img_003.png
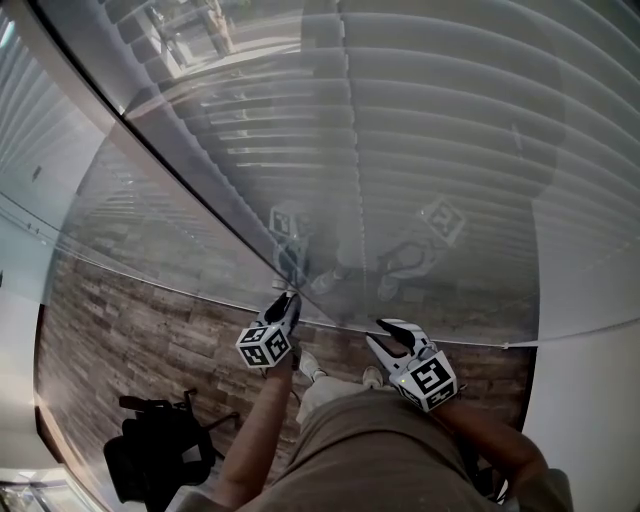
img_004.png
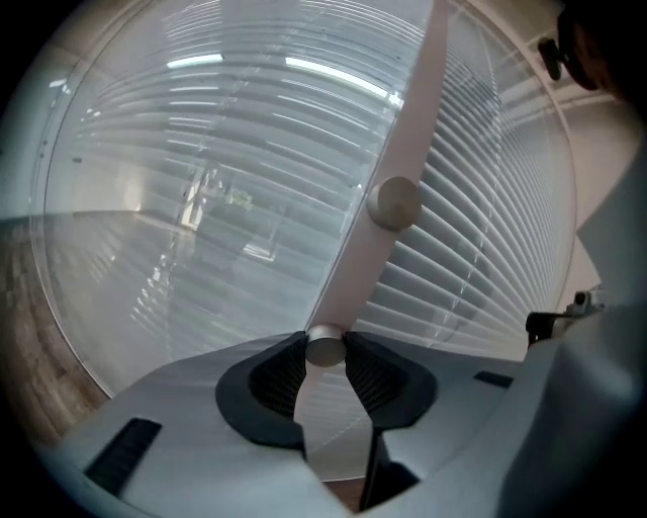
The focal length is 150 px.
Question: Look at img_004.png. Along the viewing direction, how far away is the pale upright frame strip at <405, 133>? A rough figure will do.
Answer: 83 millimetres

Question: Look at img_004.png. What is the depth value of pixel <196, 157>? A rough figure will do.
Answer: 96 millimetres

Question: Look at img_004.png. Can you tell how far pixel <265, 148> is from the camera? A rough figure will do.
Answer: 103 millimetres

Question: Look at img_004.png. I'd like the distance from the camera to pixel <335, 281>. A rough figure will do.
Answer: 98 millimetres

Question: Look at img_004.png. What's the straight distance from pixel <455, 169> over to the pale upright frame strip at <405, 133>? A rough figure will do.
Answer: 82 millimetres

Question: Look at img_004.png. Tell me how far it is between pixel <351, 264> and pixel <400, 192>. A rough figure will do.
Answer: 53 millimetres

